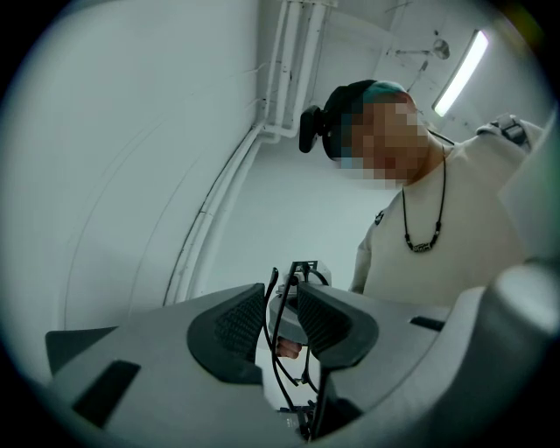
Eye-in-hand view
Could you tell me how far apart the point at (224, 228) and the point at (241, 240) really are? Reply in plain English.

16 centimetres or so.

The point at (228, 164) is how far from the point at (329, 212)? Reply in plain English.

It's about 96 centimetres.

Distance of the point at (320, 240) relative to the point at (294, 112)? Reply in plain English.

129 centimetres

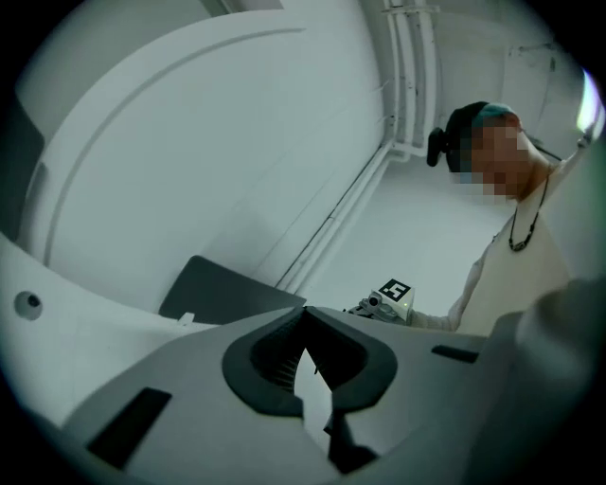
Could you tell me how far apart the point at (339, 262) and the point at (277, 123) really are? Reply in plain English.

96 centimetres or so.

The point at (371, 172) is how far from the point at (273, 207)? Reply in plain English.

It's about 99 centimetres.

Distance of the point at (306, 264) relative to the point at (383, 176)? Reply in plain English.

126 centimetres

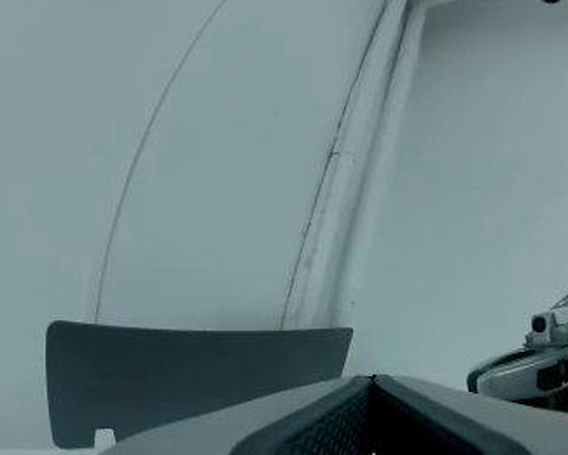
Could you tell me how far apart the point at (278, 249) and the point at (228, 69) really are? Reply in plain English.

50 centimetres or so.

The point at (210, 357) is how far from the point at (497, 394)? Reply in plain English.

It's about 53 centimetres.

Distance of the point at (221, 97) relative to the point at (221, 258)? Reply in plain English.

39 centimetres

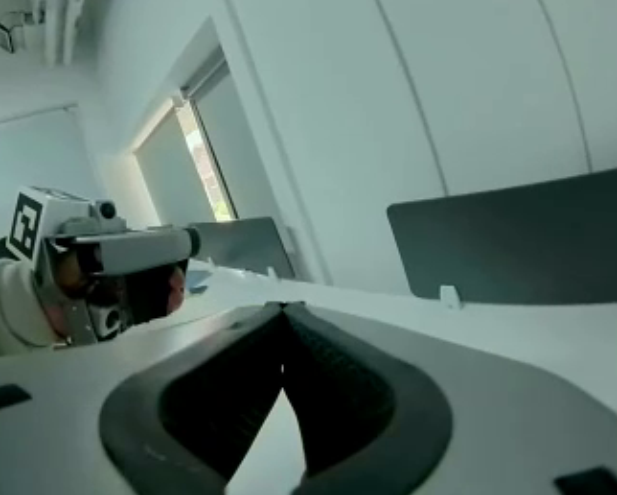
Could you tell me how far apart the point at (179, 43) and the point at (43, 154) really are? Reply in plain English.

213 centimetres or so.

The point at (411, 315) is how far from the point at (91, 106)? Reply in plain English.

It's about 316 centimetres.

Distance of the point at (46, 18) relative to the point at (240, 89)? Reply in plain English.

212 centimetres

